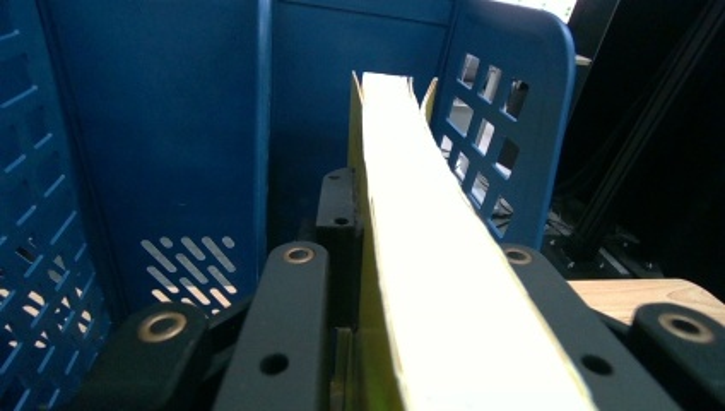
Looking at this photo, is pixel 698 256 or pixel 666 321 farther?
pixel 698 256

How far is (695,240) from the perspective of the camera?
1206mm

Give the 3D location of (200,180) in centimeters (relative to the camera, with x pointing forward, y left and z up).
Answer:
(18.7, 8.2, 1.3)

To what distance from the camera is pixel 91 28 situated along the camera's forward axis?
14.3 centimetres

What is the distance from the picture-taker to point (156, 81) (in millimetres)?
158

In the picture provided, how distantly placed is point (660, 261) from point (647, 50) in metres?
0.731

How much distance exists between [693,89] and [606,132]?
339 millimetres

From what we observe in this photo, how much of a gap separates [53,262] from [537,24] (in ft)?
0.645

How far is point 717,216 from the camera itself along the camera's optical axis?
1.142 meters

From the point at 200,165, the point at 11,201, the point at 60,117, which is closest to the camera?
the point at 11,201

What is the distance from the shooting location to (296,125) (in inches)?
7.28

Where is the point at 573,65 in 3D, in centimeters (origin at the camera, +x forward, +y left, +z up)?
(10.1, -5.8, 3.8)

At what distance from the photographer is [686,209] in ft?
4.002

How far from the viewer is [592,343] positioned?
5.6 cm

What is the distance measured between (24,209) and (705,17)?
156.1 centimetres

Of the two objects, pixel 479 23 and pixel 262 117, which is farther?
pixel 479 23

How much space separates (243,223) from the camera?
0.205 m

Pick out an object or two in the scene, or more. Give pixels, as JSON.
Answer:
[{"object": "yellow book", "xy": [428, 257]}]
